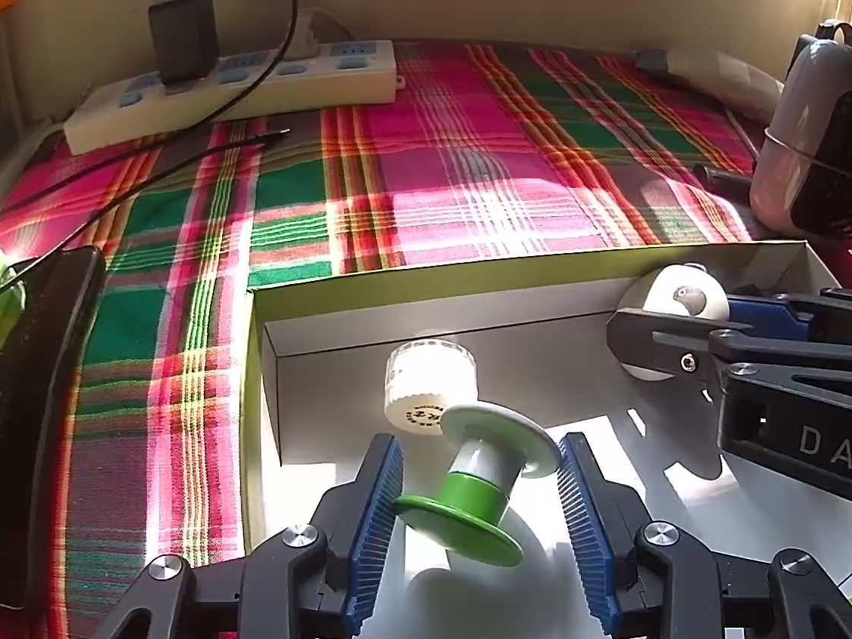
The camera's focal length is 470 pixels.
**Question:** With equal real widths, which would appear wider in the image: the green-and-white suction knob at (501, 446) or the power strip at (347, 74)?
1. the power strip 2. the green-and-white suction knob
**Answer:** 2. the green-and-white suction knob

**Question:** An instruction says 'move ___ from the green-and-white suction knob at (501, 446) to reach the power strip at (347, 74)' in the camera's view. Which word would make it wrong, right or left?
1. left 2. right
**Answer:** 2. right

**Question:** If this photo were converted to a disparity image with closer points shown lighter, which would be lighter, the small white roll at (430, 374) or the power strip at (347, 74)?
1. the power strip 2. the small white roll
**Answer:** 2. the small white roll

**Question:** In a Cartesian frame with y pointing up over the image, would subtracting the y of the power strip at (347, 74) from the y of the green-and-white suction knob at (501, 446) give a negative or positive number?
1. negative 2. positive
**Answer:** 1. negative

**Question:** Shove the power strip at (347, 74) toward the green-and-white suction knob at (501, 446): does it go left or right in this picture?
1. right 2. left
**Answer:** 1. right

